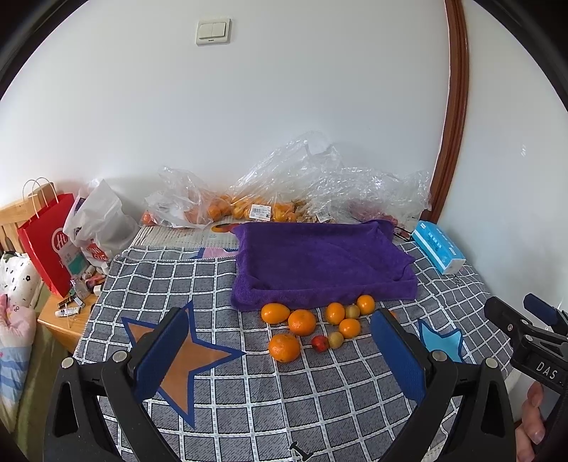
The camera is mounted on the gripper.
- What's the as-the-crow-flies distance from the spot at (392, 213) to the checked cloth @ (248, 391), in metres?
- The checked cloth @ (248, 391) lies at a distance from the spot at (392, 213) of about 0.612 metres.
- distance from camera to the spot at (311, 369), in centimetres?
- The spot at (311, 369) has a depth from the camera of 25.8 centimetres.
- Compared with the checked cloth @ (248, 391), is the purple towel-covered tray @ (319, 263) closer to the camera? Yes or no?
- No
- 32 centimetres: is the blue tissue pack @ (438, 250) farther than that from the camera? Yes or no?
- Yes
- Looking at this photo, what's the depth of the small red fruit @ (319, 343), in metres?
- Along the camera's viewing axis, the small red fruit @ (319, 343) is 0.277 metres out.
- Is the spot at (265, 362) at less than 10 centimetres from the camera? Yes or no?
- No
